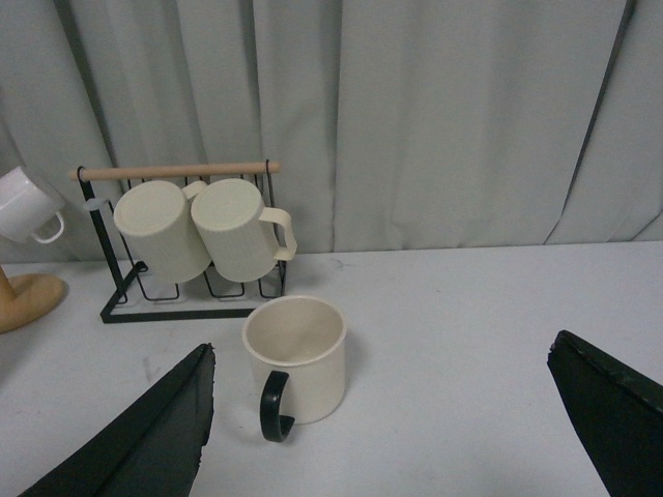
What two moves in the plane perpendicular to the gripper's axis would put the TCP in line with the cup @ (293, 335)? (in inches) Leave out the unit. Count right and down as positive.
-1.9, 8.7
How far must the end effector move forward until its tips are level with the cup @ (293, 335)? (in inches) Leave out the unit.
10.0
